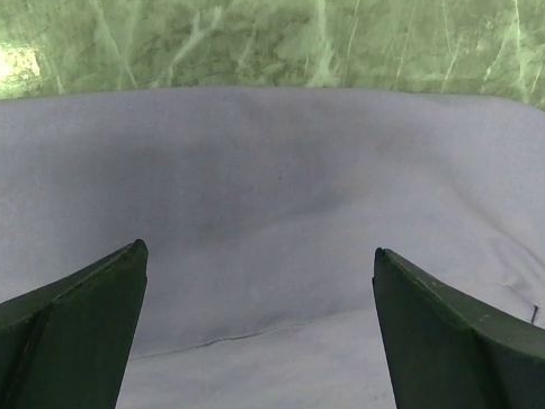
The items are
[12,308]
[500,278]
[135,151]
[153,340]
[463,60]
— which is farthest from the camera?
[500,278]

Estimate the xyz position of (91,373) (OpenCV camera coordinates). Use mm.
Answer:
(-44, 41, 107)

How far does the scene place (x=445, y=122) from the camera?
0.219 m

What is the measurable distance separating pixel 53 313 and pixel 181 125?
0.100 meters

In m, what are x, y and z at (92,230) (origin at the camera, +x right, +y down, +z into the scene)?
(-0.070, 0.010, 0.173)

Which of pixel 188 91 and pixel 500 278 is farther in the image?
pixel 500 278

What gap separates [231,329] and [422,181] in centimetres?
11.9

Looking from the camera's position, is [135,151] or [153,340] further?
[153,340]

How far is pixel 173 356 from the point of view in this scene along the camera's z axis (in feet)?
0.653

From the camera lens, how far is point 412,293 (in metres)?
0.106

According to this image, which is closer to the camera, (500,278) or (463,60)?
(463,60)

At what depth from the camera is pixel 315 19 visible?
18.3 centimetres

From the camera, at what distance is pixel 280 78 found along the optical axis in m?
0.185

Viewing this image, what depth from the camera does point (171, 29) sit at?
0.539ft

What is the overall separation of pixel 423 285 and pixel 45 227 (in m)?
0.137

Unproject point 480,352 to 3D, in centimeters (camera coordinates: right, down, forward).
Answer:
(3.4, 2.4, 7.1)

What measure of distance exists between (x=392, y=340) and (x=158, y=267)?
103mm

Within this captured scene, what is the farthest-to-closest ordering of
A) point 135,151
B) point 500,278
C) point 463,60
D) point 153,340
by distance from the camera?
point 500,278
point 463,60
point 153,340
point 135,151

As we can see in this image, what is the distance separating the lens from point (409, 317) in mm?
109

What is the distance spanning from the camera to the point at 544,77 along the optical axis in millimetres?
239

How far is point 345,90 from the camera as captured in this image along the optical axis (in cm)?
19.6

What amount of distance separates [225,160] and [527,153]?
17.4 centimetres

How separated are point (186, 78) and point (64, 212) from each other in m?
0.069
